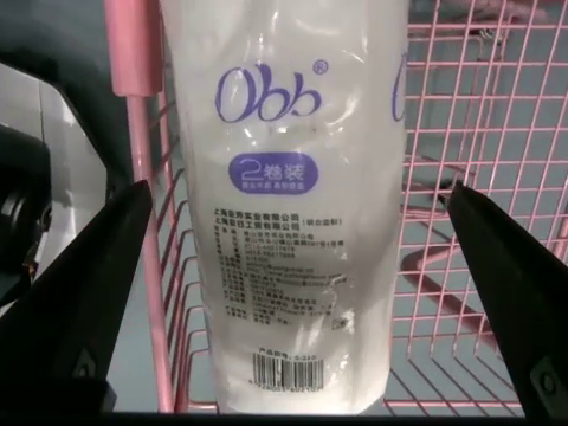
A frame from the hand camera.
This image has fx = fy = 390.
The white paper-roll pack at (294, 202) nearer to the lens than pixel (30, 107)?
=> Yes
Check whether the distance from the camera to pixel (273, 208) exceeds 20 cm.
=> No
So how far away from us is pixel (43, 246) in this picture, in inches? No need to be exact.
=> 27 in from the camera.
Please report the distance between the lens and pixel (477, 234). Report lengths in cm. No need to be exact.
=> About 11 cm from the camera.
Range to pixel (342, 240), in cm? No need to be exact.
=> I'd estimate 12 cm.
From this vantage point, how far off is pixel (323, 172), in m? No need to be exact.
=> I'd estimate 0.11 m.
